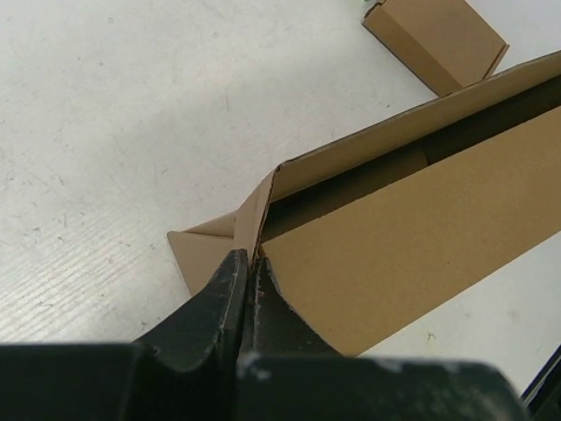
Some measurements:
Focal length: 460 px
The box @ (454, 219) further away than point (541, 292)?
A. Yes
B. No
B
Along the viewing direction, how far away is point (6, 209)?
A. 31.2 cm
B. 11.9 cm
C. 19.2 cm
A
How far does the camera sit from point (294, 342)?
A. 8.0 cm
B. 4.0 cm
A
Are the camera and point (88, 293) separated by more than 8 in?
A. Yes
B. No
A
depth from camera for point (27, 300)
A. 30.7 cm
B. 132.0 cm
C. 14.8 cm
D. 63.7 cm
A
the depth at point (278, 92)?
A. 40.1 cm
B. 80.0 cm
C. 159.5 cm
A
